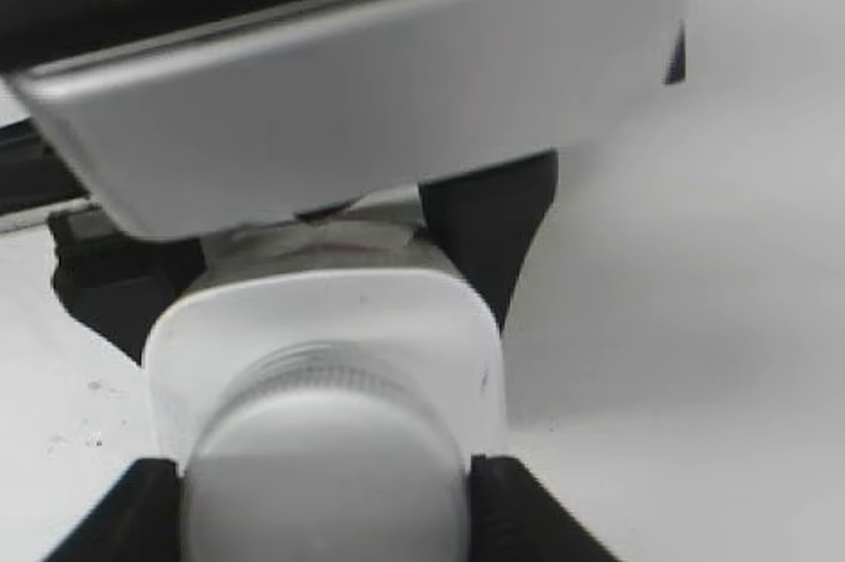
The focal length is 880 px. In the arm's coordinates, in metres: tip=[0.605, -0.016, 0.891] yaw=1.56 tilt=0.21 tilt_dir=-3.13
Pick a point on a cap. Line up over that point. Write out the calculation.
Cap: at (323, 544)
Going straight down, the gripper lands at: (326, 525)
Gap right in the picture: about -0.001 m
Gap up in the picture: about 0.003 m
Picture right, in the arm's axes = (cos(yaw), sin(yaw)) = (cos(1.56), sin(1.56)) = (0.011, 1.000)
Picture up, in the arm's axes = (-sin(yaw), cos(yaw)) = (-1.000, 0.011)
Move = gap right * picture right + gap up * picture up = -0.001 * (0.011, 1.000) + 0.003 * (-1.000, 0.011) = (-0.003, -0.001) m
Target = tip + move = (0.605, -0.016) + (-0.003, -0.001) = (0.602, -0.017) m
Distance to move = sqrt((-0.003)^2 + (-0.001)^2) = 0.003 m
Already lined up (within 0.02 m)? 0.003 < 0.02, so yes
